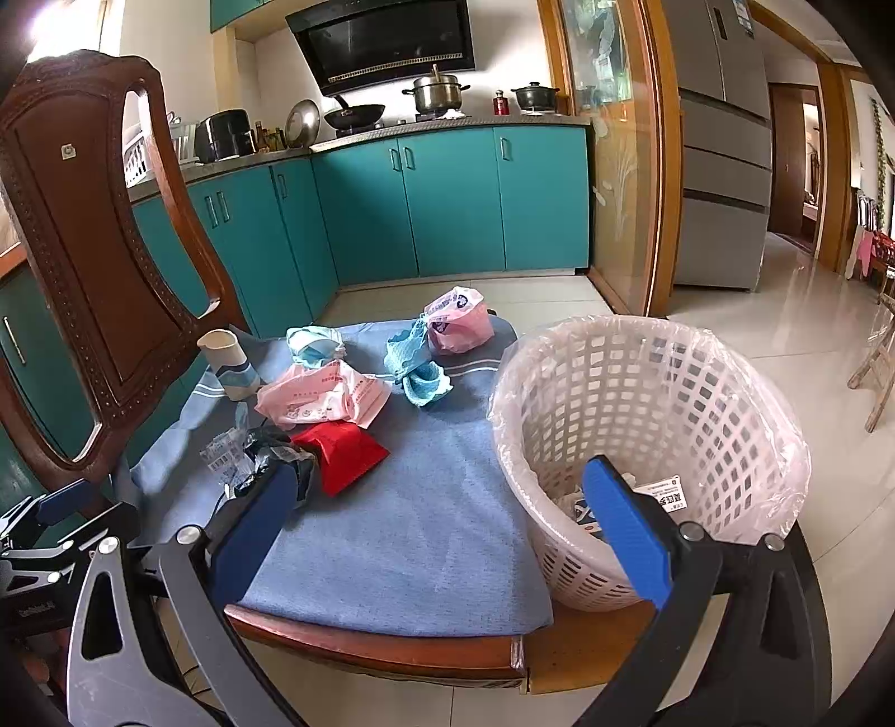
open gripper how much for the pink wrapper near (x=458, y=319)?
6.7 cm
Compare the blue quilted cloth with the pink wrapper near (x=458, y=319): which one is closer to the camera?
The blue quilted cloth
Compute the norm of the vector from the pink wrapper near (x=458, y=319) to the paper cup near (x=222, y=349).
28.4 cm
